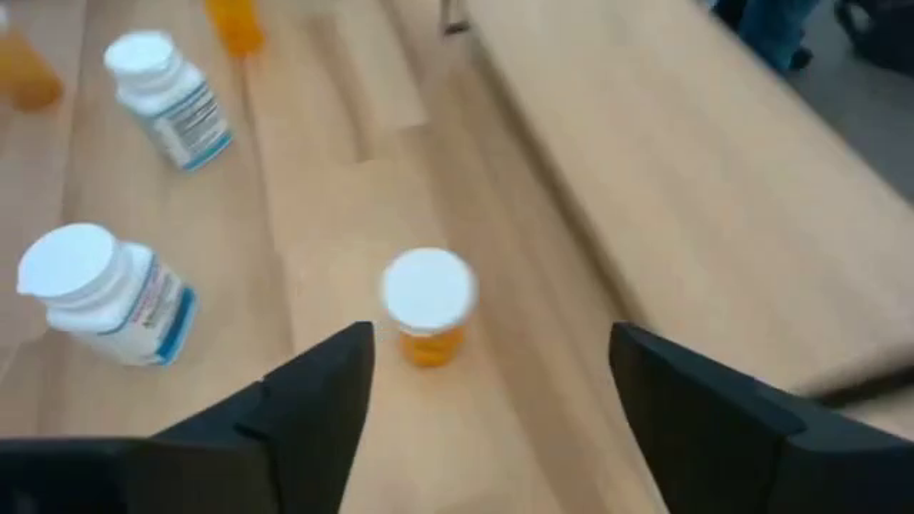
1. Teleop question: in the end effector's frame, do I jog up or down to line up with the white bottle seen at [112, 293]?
down
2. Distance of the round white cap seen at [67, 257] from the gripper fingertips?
~20.9 centimeters
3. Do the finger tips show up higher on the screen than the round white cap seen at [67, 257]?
no
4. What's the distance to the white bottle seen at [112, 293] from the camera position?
~21.4 centimeters
